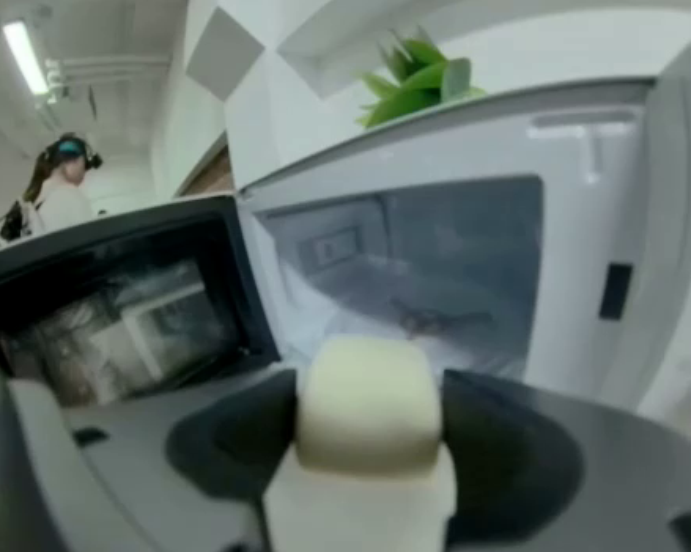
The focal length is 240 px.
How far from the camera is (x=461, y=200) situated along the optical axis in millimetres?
323

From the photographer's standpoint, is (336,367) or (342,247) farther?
(342,247)

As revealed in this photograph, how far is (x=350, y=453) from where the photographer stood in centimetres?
7.3

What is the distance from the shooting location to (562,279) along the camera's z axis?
2.80 inches

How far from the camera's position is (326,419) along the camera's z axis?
0.254ft

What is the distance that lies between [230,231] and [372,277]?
0.257 metres

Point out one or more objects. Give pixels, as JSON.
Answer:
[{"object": "white microwave", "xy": [676, 225]}]

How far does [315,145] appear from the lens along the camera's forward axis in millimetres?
695

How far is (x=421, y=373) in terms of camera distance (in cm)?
8.6

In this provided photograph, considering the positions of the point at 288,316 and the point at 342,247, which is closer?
the point at 288,316

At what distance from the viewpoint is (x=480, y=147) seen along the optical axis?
0.077m

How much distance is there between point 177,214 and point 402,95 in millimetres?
253

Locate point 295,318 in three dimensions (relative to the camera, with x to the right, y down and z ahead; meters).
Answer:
(-0.071, 0.060, 0.330)

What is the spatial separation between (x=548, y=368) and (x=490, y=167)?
3.74 inches

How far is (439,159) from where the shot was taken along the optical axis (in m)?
0.091

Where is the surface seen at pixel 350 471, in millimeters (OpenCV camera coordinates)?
(0, 71, 73)

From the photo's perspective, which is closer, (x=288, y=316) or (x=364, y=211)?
(x=288, y=316)

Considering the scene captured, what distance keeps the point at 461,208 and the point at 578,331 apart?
0.301 m
